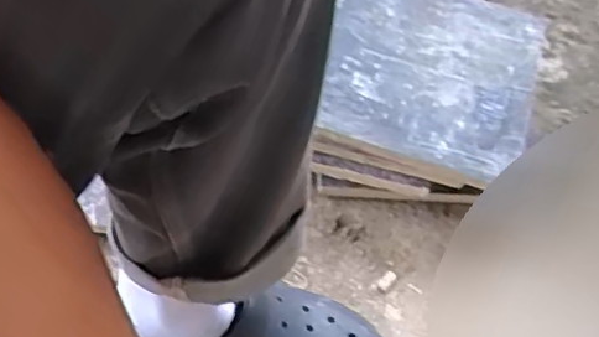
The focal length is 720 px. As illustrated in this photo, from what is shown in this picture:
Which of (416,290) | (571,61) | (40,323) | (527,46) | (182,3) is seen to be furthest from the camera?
(571,61)

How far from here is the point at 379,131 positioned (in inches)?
29.64

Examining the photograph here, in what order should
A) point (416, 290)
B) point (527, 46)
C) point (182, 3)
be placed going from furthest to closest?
point (527, 46) → point (416, 290) → point (182, 3)

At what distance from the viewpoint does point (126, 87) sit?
0.292 meters

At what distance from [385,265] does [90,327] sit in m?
0.479

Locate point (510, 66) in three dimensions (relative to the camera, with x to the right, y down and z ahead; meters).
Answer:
(0.236, -0.114, 0.827)

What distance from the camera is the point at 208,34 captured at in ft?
0.888

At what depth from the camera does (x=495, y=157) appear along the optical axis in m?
0.748

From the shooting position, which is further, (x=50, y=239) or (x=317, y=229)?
(x=317, y=229)

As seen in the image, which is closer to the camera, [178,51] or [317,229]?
[178,51]

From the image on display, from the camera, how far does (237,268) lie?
491mm

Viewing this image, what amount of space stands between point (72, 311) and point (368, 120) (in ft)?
1.608

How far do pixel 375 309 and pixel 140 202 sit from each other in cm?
39.5

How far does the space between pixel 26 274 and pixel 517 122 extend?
611 millimetres

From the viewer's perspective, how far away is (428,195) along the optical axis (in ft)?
2.592

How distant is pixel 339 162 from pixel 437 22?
21.7cm

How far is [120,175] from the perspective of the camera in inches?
15.01

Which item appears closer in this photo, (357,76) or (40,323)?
(40,323)

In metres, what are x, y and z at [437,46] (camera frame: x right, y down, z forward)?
(0.154, -0.135, 0.824)

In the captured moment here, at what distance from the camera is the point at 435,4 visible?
863 millimetres

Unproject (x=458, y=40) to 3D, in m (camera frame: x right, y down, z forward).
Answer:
(0.179, -0.144, 0.834)

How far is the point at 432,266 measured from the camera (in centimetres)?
76.6

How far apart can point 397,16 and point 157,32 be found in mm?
605
